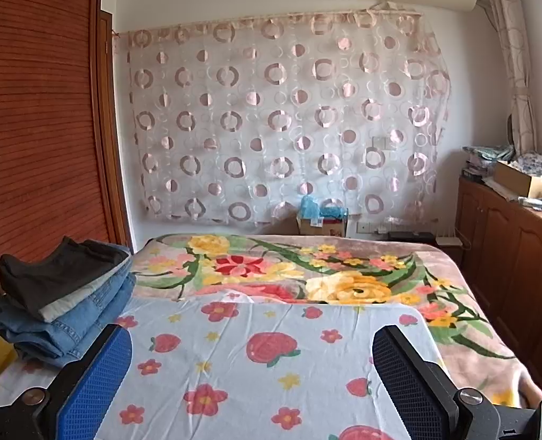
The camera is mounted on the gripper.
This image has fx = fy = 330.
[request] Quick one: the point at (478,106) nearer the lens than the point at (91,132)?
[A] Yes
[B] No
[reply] B
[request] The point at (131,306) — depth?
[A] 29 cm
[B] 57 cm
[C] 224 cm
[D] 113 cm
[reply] B
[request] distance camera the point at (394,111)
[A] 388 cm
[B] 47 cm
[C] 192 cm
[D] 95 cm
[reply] C
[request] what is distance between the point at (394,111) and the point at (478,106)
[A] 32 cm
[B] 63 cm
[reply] B
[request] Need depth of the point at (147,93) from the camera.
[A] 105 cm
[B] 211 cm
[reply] B
